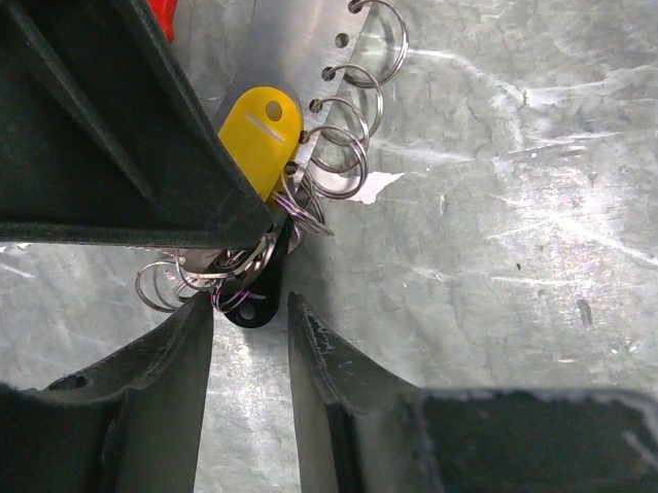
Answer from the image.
(1) gripper goes 4 cm forward, fingertips past the yellow tag?
Solution: Yes.
(2) Tell me if the silvery perforated strip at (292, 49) is on the left or right side of the fingertips as seen in the image.
Solution: right
(3) Is the silvery perforated strip down or up from the yellow tag as it appears in the image?
Solution: up
